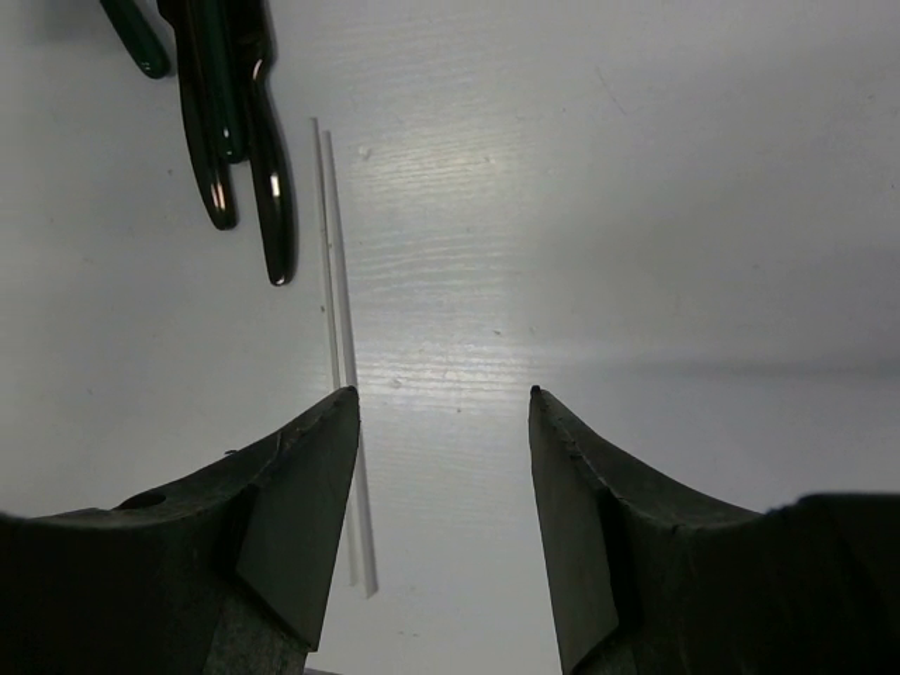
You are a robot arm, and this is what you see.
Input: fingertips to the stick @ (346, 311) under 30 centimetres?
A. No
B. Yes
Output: B.
